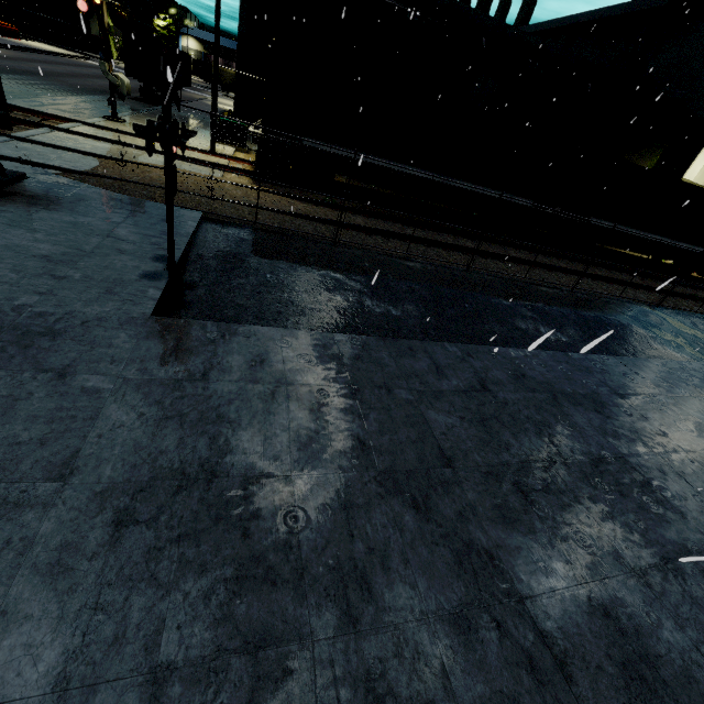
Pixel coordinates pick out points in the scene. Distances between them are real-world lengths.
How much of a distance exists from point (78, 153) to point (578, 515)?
1369 cm

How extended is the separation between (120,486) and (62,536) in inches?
17.5

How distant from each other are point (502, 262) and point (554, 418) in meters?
8.09

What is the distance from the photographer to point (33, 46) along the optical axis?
119 feet

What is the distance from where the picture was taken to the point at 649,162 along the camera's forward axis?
25.5 meters

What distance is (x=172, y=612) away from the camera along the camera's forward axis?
222 cm

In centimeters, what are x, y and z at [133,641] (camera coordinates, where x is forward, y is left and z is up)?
(207, 128, -170)

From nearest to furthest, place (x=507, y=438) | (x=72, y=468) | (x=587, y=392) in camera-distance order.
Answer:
(x=72, y=468) → (x=507, y=438) → (x=587, y=392)

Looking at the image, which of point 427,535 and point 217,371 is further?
point 217,371

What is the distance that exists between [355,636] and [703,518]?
4518 mm

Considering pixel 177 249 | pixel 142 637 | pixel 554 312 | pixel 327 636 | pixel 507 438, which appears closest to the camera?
pixel 142 637

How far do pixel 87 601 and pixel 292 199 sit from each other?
1129 cm

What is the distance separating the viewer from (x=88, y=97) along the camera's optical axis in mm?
20047

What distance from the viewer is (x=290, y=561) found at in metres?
2.64

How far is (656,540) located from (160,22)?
322 ft

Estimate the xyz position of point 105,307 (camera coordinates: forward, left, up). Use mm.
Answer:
(4551, 3193, 576)

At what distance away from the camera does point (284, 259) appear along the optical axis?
7.89m

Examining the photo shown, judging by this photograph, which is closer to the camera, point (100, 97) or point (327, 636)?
point (327, 636)

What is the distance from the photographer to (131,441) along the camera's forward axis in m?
3.10

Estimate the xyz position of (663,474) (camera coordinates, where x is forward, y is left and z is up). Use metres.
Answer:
(4.67, -4.14, -1.63)

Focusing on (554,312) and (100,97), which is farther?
(100,97)

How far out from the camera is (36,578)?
2189mm

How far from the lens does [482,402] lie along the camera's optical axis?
4.96 meters
